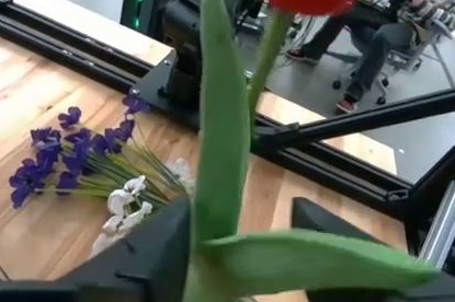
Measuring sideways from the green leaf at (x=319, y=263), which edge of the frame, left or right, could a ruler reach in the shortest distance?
right
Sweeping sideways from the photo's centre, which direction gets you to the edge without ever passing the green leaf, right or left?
left
